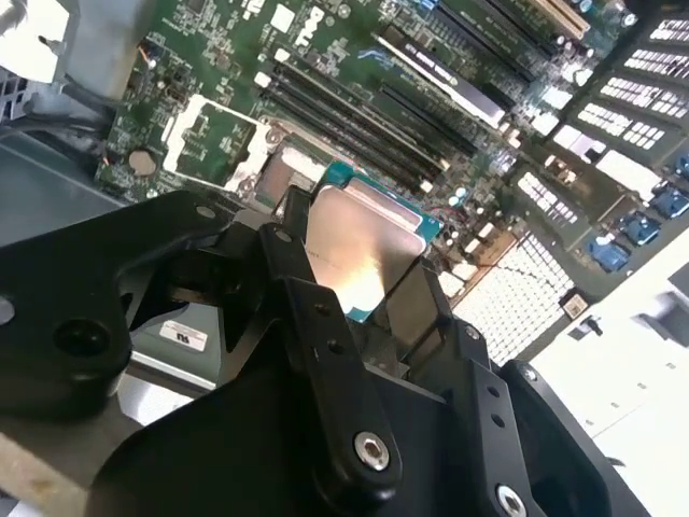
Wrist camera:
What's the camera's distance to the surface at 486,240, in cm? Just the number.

35.8

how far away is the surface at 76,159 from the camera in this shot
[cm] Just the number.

35.0

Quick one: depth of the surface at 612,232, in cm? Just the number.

24.5

